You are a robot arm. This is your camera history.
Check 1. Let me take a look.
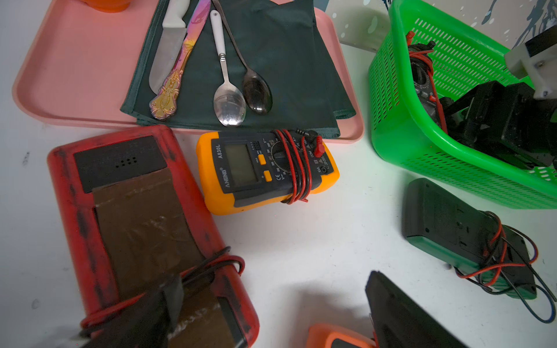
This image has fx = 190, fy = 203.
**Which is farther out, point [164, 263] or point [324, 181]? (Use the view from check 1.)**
Point [324, 181]

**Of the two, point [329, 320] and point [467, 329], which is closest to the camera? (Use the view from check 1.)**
Point [329, 320]

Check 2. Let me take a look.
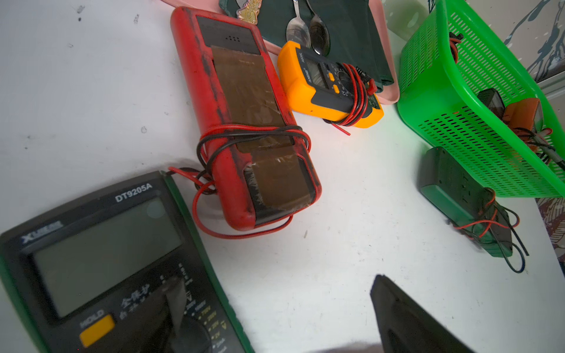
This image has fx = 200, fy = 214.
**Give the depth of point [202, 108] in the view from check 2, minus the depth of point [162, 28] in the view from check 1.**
-0.097 m

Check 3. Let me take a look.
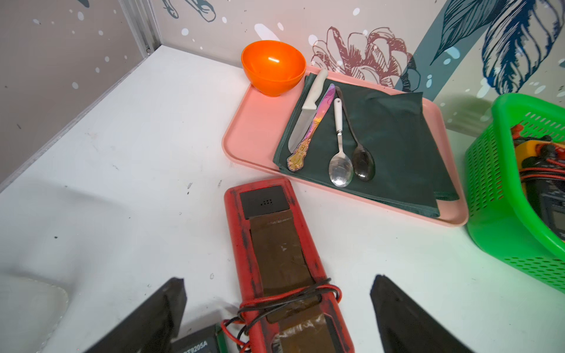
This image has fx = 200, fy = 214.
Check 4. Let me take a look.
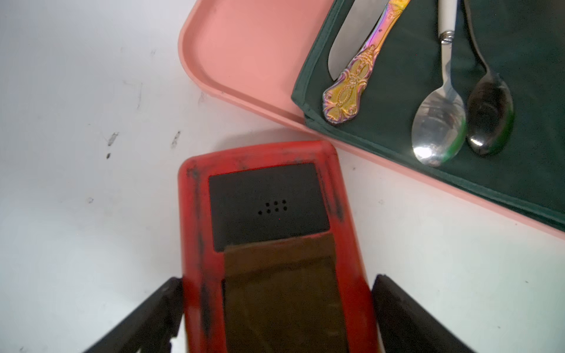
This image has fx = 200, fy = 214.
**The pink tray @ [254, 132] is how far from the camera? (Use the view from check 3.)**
Around 0.329 m

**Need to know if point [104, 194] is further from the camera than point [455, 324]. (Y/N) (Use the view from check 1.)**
N

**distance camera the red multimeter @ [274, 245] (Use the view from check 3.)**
Around 0.207 m

